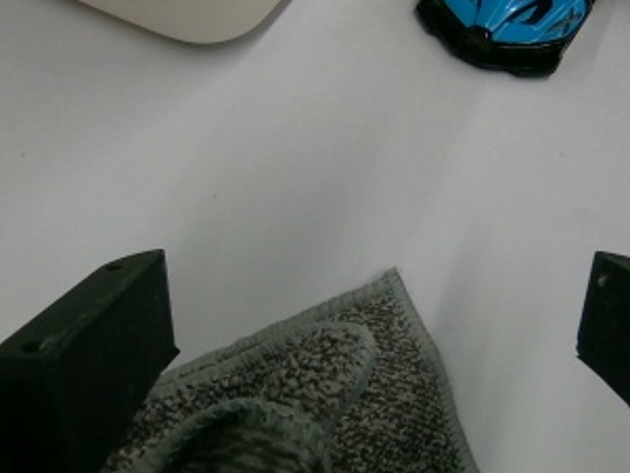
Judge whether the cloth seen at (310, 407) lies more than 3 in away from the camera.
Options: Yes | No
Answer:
Yes
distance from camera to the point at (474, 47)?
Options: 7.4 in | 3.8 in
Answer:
7.4 in
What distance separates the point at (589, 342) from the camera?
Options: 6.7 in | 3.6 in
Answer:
3.6 in
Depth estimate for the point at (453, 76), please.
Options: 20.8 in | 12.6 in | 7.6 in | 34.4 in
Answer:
7.6 in
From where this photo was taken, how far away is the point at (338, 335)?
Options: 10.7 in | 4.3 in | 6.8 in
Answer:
4.3 in
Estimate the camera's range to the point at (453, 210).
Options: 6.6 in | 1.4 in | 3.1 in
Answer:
6.6 in
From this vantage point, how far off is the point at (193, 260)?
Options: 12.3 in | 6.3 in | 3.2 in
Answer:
6.3 in
